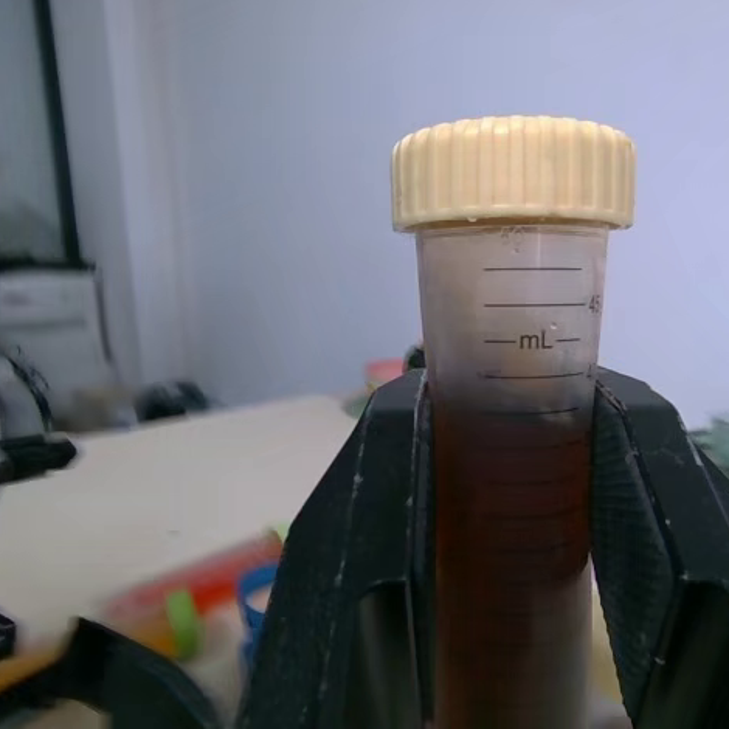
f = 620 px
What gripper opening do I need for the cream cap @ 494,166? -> Around 1.1 cm.
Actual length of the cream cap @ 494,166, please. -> Around 3.1 cm.
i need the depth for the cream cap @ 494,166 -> Around 7.0 cm.
